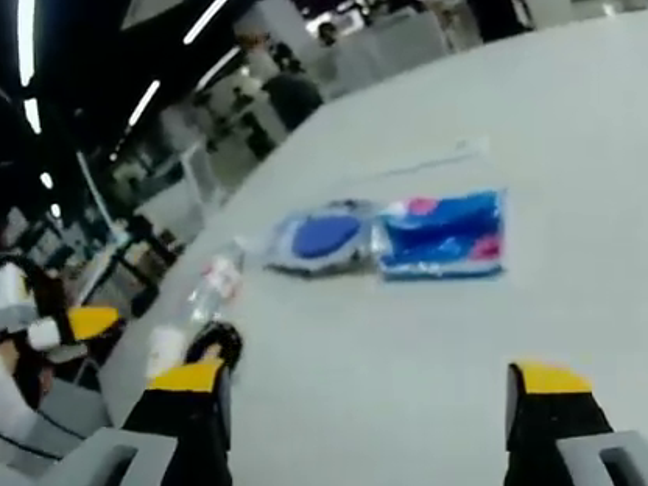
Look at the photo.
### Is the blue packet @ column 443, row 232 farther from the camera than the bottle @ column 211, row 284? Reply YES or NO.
NO

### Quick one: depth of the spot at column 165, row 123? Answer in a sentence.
The z-distance from the camera to the spot at column 165, row 123 is 440.5cm.

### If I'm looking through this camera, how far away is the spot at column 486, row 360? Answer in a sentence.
The distance between the lens and the spot at column 486, row 360 is 20.3cm.

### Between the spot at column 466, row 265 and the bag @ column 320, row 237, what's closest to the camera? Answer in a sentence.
Of the spot at column 466, row 265 and the bag @ column 320, row 237, the one in front from the camera's view is the spot at column 466, row 265.

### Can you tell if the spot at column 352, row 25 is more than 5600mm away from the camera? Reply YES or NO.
NO

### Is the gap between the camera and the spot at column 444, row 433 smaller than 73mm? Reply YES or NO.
NO

